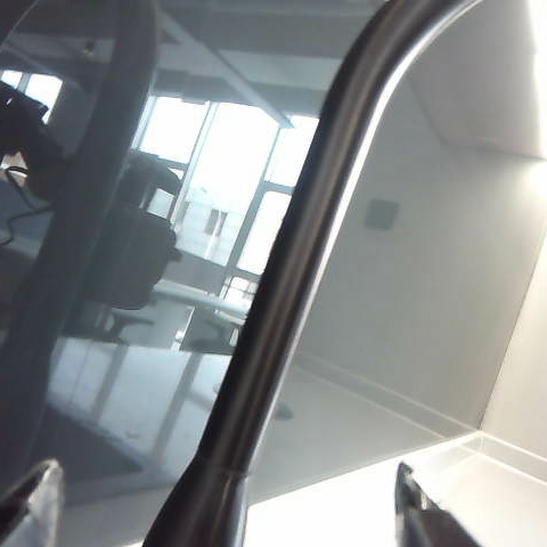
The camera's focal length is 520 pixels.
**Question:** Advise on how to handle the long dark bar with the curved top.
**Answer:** Grip it firmly around its straight middle section and move it gently, so the shiny surface behind it isn't scratched.

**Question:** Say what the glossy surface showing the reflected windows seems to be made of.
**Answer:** Dark glass or glossy panel

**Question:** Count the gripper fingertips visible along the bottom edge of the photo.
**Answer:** There are two gripper fingertips, one at the left and one at the right.

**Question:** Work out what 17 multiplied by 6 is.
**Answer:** 17 multiplied by 6 is 102.

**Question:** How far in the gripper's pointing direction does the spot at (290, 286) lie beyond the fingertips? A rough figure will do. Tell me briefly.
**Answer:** 111mm or so.

